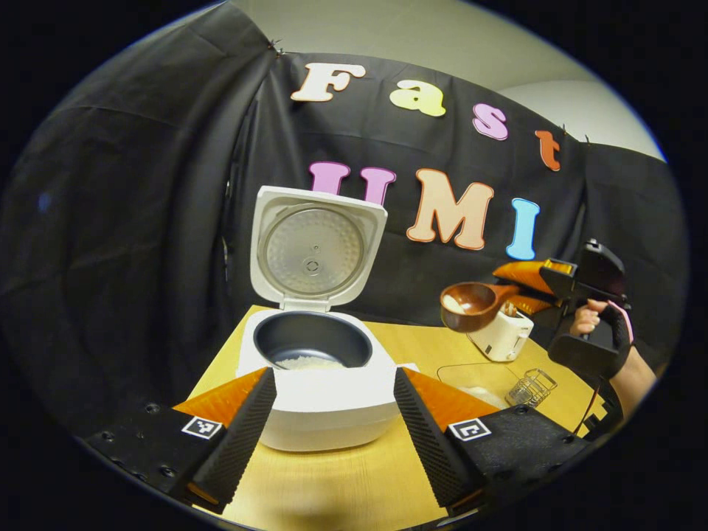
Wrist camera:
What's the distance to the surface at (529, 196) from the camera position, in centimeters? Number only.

72.5

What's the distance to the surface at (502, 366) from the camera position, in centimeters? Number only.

54.9

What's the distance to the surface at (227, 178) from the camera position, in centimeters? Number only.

66.4

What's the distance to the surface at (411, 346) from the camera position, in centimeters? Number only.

64.0

